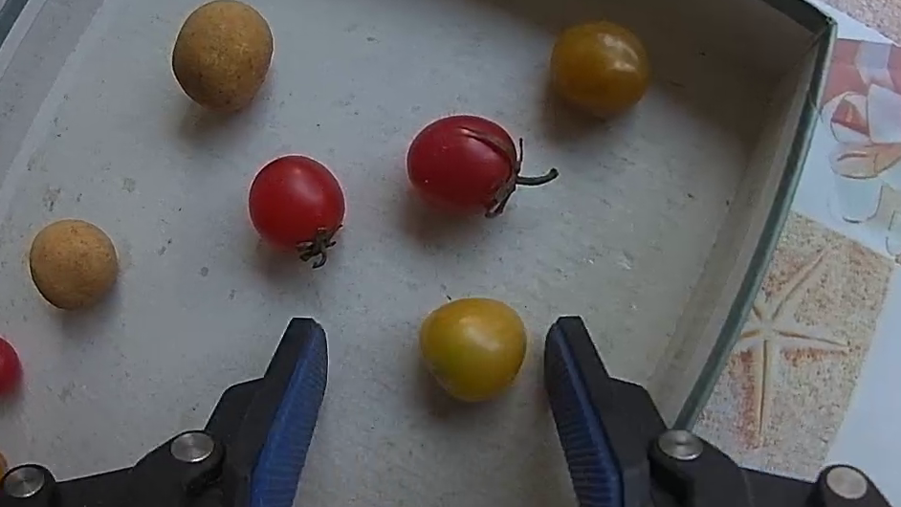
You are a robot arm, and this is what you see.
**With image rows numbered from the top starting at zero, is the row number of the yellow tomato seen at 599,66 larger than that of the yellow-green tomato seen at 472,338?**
no

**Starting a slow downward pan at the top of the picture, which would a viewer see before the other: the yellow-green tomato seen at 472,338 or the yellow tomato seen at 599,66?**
the yellow tomato

